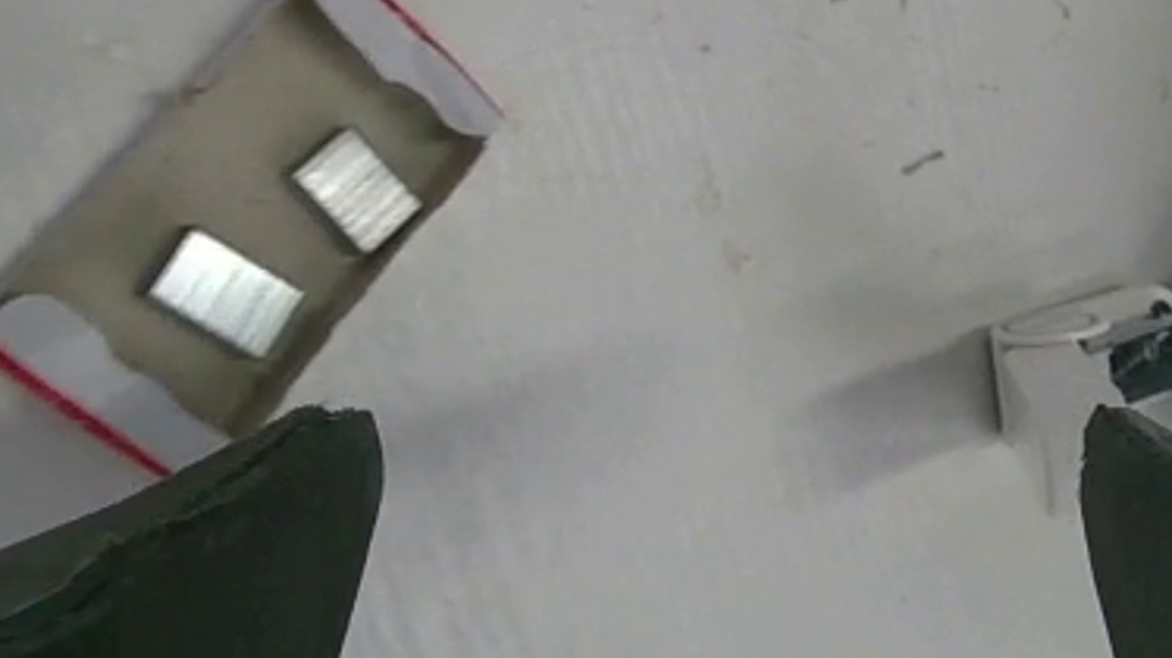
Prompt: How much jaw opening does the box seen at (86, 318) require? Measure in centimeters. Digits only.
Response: 3.8

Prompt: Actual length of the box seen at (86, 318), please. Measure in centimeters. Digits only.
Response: 7.5

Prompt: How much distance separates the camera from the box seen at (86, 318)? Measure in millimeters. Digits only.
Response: 165

